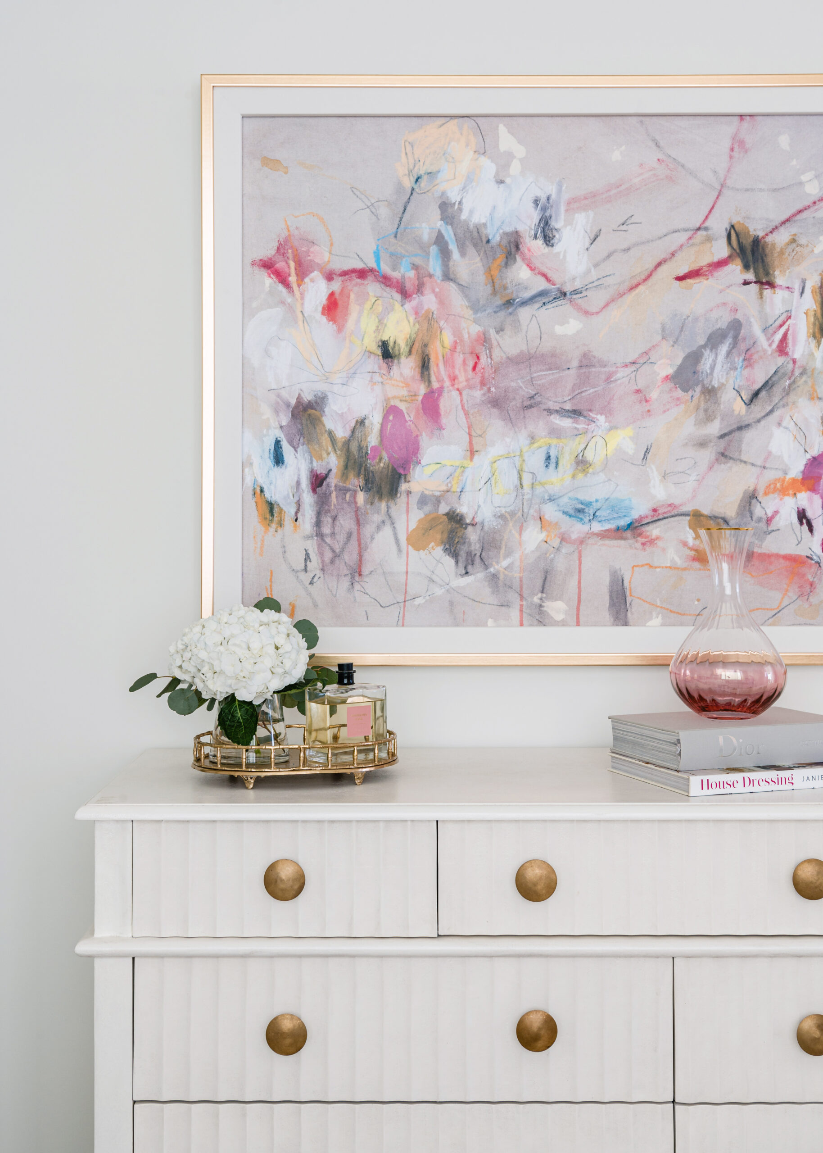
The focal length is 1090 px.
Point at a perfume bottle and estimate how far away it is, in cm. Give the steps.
Position in the image: (346, 719)
Edges: (340, 764), (350, 662)
Apparent size = sqrt((350 - 340)^2 + (764 - 662)^2) = 102 px
Physical size ≈ 10.7 cm
Depth = focal length * physical size / apparent size = 1090 * 10.7 / 102 = 114.3 cm
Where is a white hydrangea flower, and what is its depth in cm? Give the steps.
Position in the image: (240, 654)
Edges: (171, 659), (308, 651)
Apparent size = sqrt((308 - 171)^2 + (659 - 651)^2) = 137 px
Physical size ≈ 14.3 cm
Depth = focal length * physical size / apparent size = 1090 * 14.3 / 137 = 113.8 cm
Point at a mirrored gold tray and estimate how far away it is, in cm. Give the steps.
Position in the image: (297, 759)
Edges: (194, 759), (396, 756)
Apparent size = sqrt((396 - 194)^2 + (759 - 756)^2) = 202 px
Physical size ≈ 21.3 cm
Depth = focal length * physical size / apparent size = 1090 * 21.3 / 202 = 114.9 cm
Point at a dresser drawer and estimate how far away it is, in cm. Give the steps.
Position in the image: (401, 1030)
Edges: (134, 1030), (669, 1030)
Apparent size = 669 - 134 = 535 px
Physical size ≈ 51.9 cm
Depth = focal length * physical size / apparent size = 1090 * 51.9 / 535 = 105.7 cm
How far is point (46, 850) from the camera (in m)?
1.353
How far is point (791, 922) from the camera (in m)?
1.064
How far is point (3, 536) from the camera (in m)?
1.350
